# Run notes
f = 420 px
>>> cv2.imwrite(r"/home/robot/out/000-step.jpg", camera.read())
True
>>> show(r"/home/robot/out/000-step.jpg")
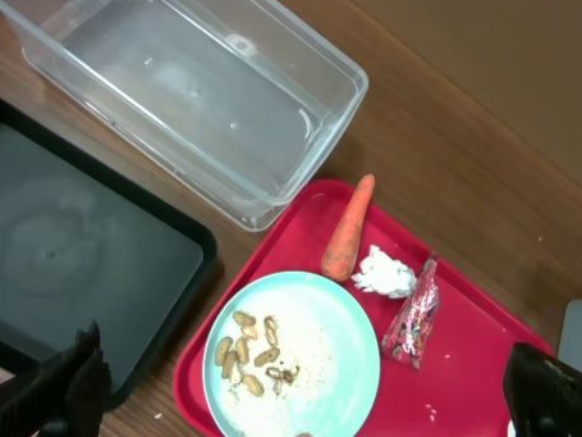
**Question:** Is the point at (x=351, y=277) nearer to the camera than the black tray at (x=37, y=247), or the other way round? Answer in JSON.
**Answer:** {"estimate": "black tray at (x=37, y=247)"}

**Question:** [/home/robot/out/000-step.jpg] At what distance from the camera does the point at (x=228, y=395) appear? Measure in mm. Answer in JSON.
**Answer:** {"estimate_mm": 407}

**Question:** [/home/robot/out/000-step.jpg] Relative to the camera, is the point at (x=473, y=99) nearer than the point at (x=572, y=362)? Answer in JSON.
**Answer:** {"estimate": false}

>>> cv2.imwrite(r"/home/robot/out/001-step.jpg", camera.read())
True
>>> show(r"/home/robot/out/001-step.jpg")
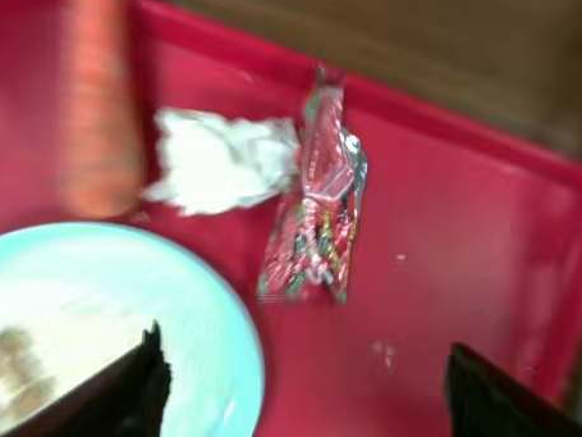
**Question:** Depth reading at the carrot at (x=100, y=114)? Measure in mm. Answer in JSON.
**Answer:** {"estimate_mm": 190}

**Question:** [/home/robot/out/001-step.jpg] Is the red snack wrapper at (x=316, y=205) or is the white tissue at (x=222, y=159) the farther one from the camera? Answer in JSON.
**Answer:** {"estimate": "red snack wrapper"}

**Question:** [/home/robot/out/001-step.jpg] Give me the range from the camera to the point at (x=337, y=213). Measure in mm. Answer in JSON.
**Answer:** {"estimate_mm": 244}

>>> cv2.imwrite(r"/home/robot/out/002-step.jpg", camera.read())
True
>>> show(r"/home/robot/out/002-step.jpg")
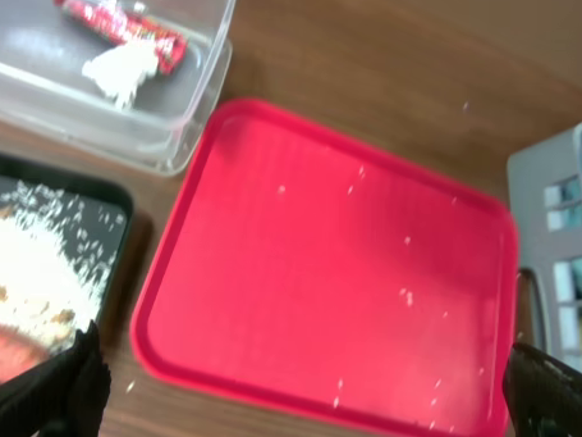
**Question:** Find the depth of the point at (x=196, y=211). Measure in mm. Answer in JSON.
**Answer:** {"estimate_mm": 428}

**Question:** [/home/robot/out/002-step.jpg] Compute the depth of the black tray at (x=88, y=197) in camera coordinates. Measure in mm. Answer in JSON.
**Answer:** {"estimate_mm": 399}

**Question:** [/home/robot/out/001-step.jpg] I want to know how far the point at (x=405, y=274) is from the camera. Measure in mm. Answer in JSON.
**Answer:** {"estimate_mm": 268}

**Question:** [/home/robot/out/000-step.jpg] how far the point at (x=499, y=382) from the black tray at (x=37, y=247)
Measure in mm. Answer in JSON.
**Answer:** {"estimate_mm": 535}

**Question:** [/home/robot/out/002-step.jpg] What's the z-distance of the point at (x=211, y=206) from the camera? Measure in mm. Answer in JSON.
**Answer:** {"estimate_mm": 434}

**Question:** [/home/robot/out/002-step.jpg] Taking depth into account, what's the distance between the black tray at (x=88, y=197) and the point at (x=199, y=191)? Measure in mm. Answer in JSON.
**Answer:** {"estimate_mm": 104}

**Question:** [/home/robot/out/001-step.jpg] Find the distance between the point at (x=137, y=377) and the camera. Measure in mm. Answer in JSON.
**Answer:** {"estimate_mm": 81}

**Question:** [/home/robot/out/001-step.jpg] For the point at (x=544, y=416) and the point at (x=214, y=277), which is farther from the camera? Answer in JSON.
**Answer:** {"estimate": "point at (x=214, y=277)"}

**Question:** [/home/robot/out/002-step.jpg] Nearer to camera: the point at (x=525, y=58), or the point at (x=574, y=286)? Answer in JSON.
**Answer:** {"estimate": "point at (x=574, y=286)"}

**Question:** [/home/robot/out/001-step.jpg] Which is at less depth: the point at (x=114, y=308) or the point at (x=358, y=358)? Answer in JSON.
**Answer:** {"estimate": "point at (x=114, y=308)"}

